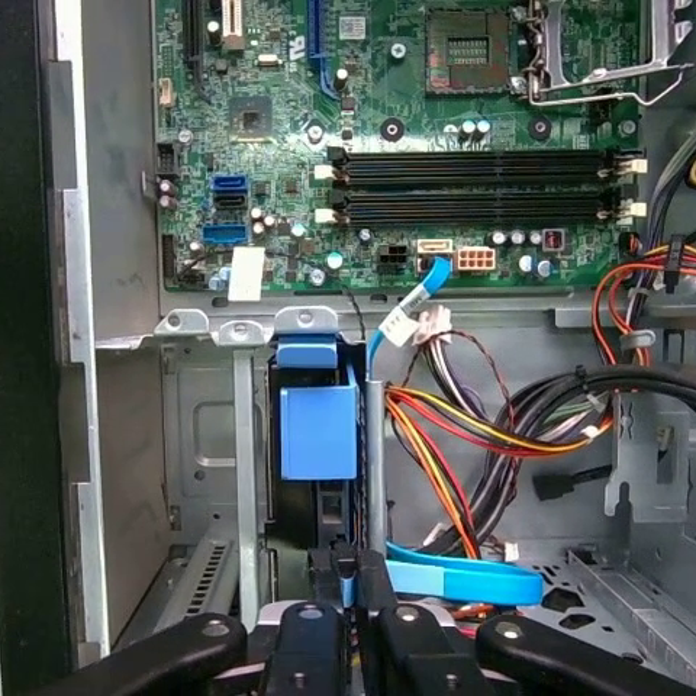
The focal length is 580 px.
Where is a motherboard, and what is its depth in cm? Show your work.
Pixel: (357, 138)
Edge pixels: (157, 146), (637, 146)
Size in the image = 637 - 157 = 480 px
Physical size ~ 24.3 cm
Distance from the camera = focal length * physical size / size in the image = 580 * 24.3 / 480 = 29.4 cm
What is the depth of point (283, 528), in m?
0.166
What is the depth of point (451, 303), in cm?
30.4
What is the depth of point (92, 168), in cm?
21.7
